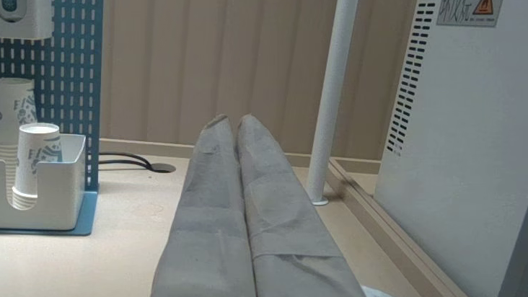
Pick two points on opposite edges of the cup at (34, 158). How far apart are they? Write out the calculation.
Physical span ≈ 5.6 cm
Endpoints: (17, 157), (61, 161)
Span in the image = √((61 - 17)² + (161 - 157)²) = 44 px
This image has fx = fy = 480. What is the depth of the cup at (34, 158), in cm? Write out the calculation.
Distance from the camera = focal length × physical span / span in the image = 480 × 5.6 / 44 = 61.1 cm
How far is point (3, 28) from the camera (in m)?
0.601
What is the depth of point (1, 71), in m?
0.711
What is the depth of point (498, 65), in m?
0.539
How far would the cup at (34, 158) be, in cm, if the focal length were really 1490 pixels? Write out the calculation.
Distance from the camera = focal length × physical span / span in the image = 1490 × 5.6 / 44 = 189.6 cm
